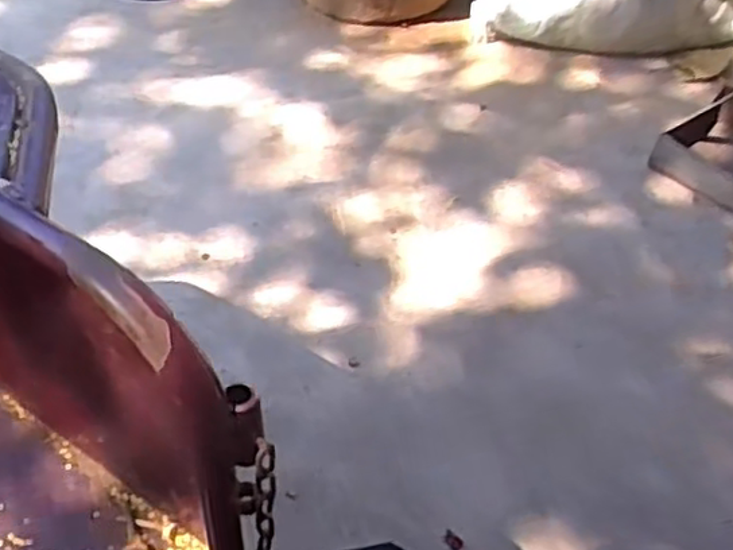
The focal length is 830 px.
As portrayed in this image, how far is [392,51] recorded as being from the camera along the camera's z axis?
5.840 ft

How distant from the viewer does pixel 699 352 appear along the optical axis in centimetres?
123.2

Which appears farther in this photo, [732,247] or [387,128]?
[387,128]

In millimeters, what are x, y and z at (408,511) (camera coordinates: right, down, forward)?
(50, 288, 1009)

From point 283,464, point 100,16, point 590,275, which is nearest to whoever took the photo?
point 283,464

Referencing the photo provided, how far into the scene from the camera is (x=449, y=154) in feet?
4.96

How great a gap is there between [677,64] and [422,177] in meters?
0.67

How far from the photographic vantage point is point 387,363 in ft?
3.79

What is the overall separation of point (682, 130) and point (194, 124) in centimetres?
85.5

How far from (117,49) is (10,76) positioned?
1.34 meters

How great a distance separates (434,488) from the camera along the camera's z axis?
1.04 m

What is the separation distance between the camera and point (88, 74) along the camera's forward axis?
160.1cm

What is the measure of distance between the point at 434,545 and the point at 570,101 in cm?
95.0

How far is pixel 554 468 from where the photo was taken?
108.9cm

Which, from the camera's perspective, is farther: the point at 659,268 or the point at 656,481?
the point at 659,268

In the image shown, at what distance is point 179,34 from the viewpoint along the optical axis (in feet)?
5.70

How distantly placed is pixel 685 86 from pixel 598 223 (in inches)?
16.79

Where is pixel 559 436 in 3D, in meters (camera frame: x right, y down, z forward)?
(0.252, 0.213, 1.118)

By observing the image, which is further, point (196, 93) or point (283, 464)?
point (196, 93)

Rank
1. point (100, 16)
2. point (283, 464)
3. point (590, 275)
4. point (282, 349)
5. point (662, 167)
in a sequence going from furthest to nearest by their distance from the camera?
point (100, 16)
point (662, 167)
point (590, 275)
point (282, 349)
point (283, 464)

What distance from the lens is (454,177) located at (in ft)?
4.80

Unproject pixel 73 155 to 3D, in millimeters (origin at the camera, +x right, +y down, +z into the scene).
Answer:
(-523, -212, 1439)

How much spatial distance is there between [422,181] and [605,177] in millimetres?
329
